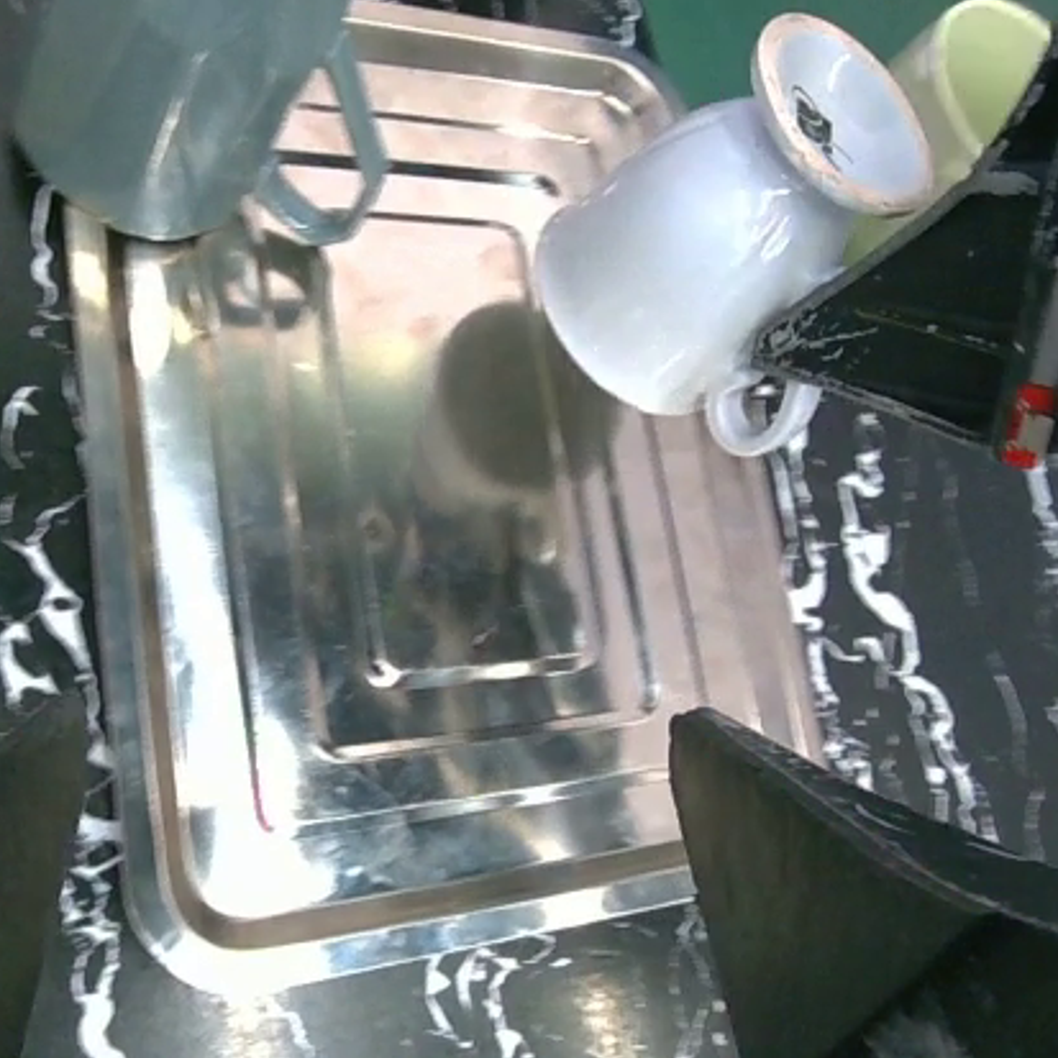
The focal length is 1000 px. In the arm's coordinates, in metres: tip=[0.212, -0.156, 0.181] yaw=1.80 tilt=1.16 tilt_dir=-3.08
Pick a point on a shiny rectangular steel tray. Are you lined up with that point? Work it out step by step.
Shiny rectangular steel tray: pixel (418, 587)
Going straight down, the gripper lands at: (186, 800)
Error right in the picture ≈ 0.075 m
Error up in the picture ≈ 0.075 m
Picture right, in the arm's axes = (cos(yaw), sin(yaw)) = (cos(1.80), sin(1.80)) = (-0.227, 0.974)
Picture up, in the arm's axes = (-sin(yaw), cos(yaw)) = (-0.974, -0.227)
Move = error right × picture right + error up × picture up = 0.075 × (-0.227, 0.974) + 0.075 × (-0.974, -0.227) = (-0.090, 0.056) m
Target = tip + move = (0.212, -0.156) + (-0.090, 0.056) = (0.122, -0.100) m
Length of the move = √((-0.090)² + 0.056²) = 0.106 m
Lined up (within 0.02 m)? 0.106 ≥ 0.02, so no
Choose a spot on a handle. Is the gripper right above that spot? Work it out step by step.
Handle: pixel (316, 224)
Going straight down, the gripper lands at: (186, 800)
Error right in the picture ≈ 0.027 m
Error up in the picture ≈ 0.192 m
Picture right, in the arm's axes = (cos(yaw), sin(yaw)) = (cos(1.80), sin(1.80)) = (-0.227, 0.974)
Picture up, in the arm's axes = (-sin(yaw), cos(yaw)) = (-0.974, -0.227)
Move = error right × picture right + error up × picture up = 0.027 × (-0.227, 0.974) + 0.192 × (-0.974, -0.227) = (-0.193, -0.017) m
Target = tip + move = (0.212, -0.156) + (-0.193, -0.017) = (0.019, -0.173) m
Length of the move = √((-0.193)² + (-0.017)²) = 0.194 m
Lined up (within 0.02 m)? 0.194 ≥ 0.02, so no
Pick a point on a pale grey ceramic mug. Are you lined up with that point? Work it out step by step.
Pale grey ceramic mug: pixel (162, 88)
Going straight down, the gripper lands at: (186, 800)
Error right in the picture ≈ -0.032 m
Error up in the picture ≈ 0.185 m
Picture right, in the arm's axes = (cos(yaw), sin(yaw)) = (cos(1.80), sin(1.80)) = (-0.227, 0.974)
Picture up, in the arm's axes = (-sin(yaw), cos(yaw)) = (-0.974, -0.227)
Move = error right × picture right + error up × picture up = -0.032 × (-0.227, 0.974) + 0.185 × (-0.974, -0.227) = (-0.173, -0.073) m
Target = tip + move = (0.212, -0.156) + (-0.173, -0.073) = (0.039, -0.229) m
Length of the move = √((-0.173)² + (-0.073)²) = 0.188 m
Lined up (within 0.02 m)? 0.188 ≥ 0.02, so no
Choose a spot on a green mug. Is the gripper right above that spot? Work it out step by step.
Green mug: pixel (992, 62)
Going straight down, the gripper lands at: (186, 800)
Error right in the picture ≈ 0.300 m
Error up in the picture ≈ 0.307 m
Picture right, in the arm's axes = (cos(yaw), sin(yaw)) = (cos(1.80), sin(1.80)) = (-0.227, 0.974)
Picture up, in the arm's axes = (-sin(yaw), cos(yaw)) = (-0.974, -0.227)
Move = error right × picture right + error up × picture up = 0.300 × (-0.227, 0.974) + 0.307 × (-0.974, -0.227) = (-0.367, 0.223) m
Target = tip + move = (0.212, -0.156) + (-0.367, 0.223) = (-0.155, 0.067) m
Length of the move = √((-0.367)² + 0.223²) = 0.429 m
Lined up (within 0.02 m)? 0.429 ≥ 0.02, so no
